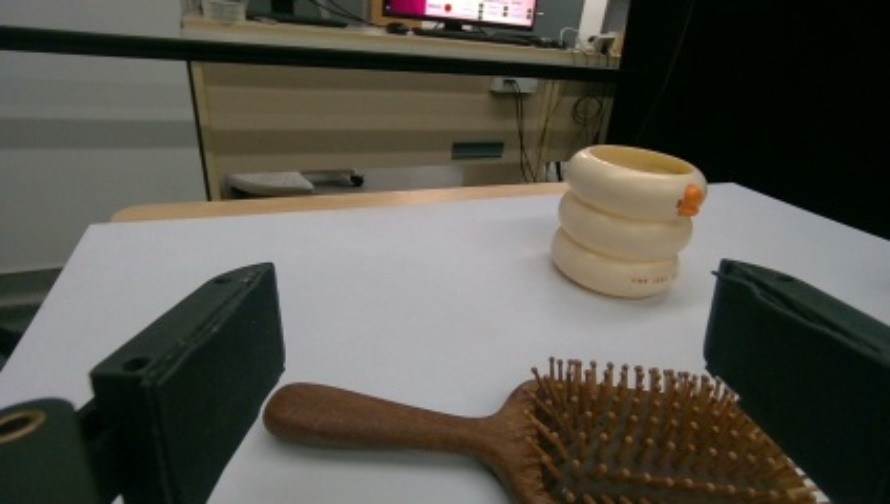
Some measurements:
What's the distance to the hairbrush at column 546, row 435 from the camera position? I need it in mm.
about 193mm
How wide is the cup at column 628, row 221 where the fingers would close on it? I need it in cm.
about 10cm
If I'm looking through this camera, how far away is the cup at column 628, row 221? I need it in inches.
about 13in
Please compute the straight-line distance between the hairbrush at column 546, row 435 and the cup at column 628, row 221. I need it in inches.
about 7in
